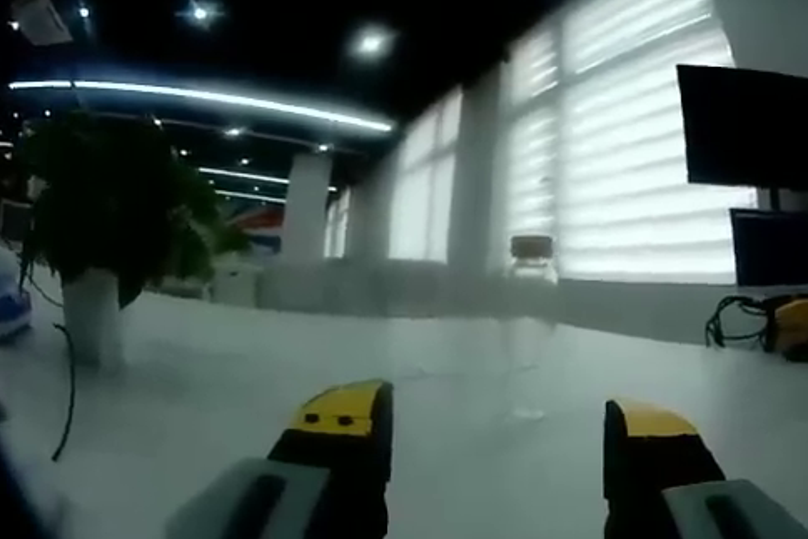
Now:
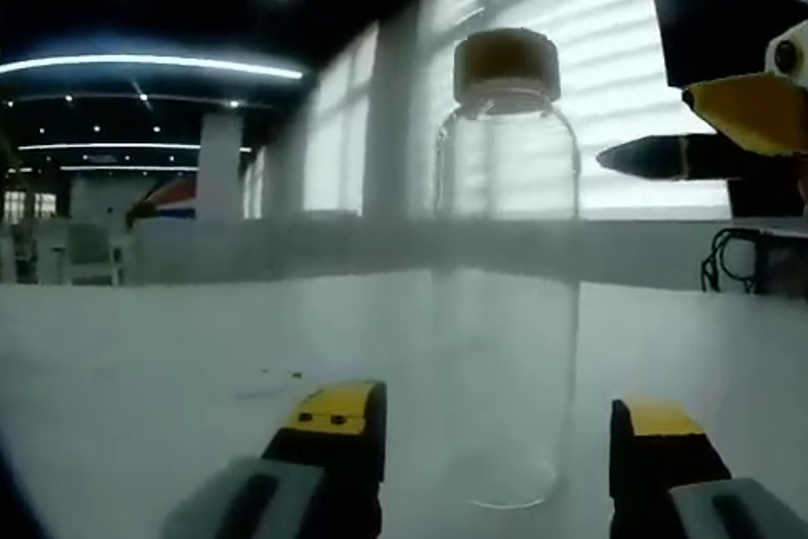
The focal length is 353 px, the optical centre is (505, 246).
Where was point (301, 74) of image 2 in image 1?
[389, 127]
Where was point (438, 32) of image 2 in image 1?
[516, 103]
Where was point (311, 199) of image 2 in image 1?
[396, 246]
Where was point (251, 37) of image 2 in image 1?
[341, 90]
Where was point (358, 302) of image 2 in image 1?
[452, 339]
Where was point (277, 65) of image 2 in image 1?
[367, 117]
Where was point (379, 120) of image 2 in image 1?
[464, 180]
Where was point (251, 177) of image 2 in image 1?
[335, 214]
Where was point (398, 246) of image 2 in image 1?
[477, 295]
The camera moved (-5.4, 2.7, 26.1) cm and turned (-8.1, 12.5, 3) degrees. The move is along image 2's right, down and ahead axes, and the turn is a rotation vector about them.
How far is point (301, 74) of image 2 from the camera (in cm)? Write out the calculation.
Match in image 1: (389, 127)
Lens distortion: too large to triangulate
Estimated depth ≈ 327.7 cm
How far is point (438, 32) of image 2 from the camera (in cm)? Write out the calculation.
Match in image 1: (516, 103)
Lens distortion: too large to triangulate
Estimated depth ≈ 201.0 cm
